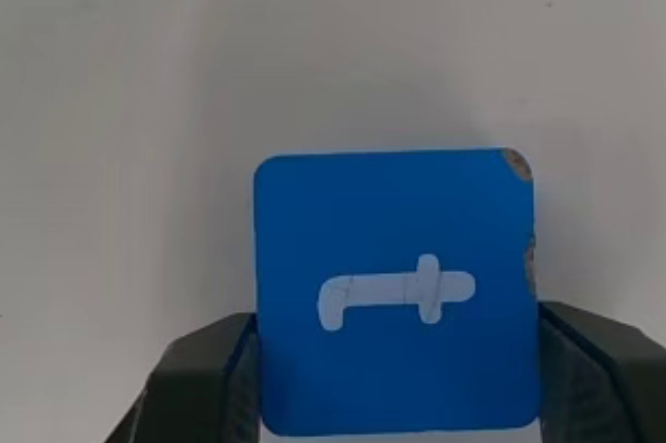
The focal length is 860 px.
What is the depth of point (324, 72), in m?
0.110
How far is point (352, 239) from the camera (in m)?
0.093
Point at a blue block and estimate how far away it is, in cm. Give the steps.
Pixel: (393, 255)
Edges: (391, 152), (401, 431)
Apparent span = √((401 − 391)² + (431 − 152)²) = 279 px
Physical span ≈ 3.1 cm
Depth = focal length × physical span / apparent span = 860 × 3.1 / 279 = 9.6 cm
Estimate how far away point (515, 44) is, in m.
0.109
